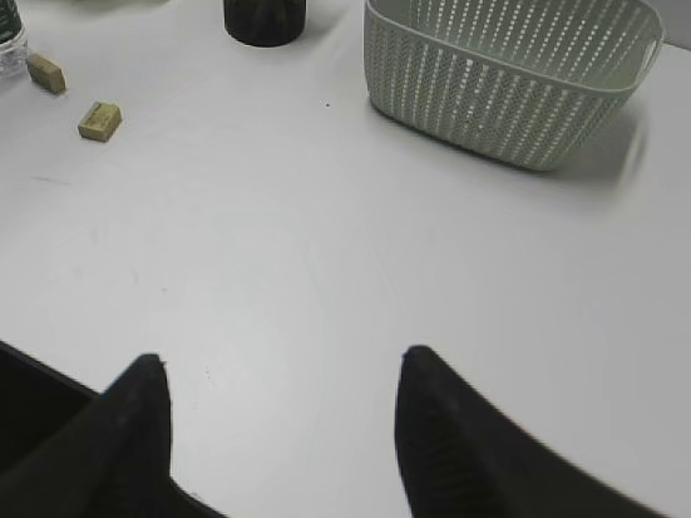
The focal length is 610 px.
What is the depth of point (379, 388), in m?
0.37
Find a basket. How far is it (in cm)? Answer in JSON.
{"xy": [511, 74], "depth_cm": 41.9}
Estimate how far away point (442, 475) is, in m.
0.09
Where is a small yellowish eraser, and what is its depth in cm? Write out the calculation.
Pixel: (102, 122)
Endpoints: (89, 138), (114, 105)
Apparent span = √((114 - 89)² + (138 - 105)²) = 41 px
Real span ≈ 3.4 cm
Depth = focal length · real span / apparent span = 610 · 3.4 / 41 = 50.6 cm
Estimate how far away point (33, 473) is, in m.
0.08
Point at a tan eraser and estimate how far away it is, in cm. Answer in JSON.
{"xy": [43, 69], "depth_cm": 50.4}
